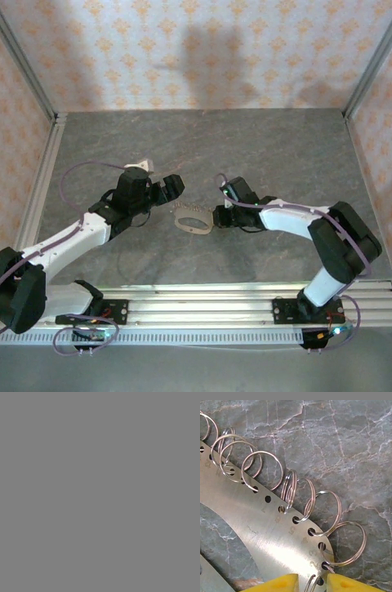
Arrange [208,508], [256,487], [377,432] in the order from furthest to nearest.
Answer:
[208,508] > [256,487] > [377,432]

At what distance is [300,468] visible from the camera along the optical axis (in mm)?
115

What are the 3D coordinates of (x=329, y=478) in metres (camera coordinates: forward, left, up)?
(0.107, -0.017, 0.009)

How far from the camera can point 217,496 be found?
0.454 ft

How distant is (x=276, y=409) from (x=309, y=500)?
55 millimetres

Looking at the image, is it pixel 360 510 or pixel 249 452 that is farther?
pixel 249 452

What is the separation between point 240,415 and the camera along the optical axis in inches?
5.26

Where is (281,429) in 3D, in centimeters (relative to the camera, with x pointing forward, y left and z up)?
(12.0, 0.8, 3.7)

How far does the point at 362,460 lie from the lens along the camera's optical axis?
0.100m

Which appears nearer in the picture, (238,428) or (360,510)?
(360,510)

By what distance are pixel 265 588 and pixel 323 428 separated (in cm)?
7.9

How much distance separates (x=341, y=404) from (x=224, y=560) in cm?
11.4

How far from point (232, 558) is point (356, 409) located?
111 mm

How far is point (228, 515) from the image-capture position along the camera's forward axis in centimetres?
13.4

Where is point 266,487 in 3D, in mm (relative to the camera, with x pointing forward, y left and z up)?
(123, 17, 5)

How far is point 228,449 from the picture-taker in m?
0.137

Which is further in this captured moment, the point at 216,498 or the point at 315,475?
the point at 216,498

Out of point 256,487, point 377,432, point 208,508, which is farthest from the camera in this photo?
point 208,508

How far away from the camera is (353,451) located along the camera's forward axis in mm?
102

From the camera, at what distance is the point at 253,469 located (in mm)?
127

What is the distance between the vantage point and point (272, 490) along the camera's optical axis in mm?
122

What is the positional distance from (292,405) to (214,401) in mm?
58
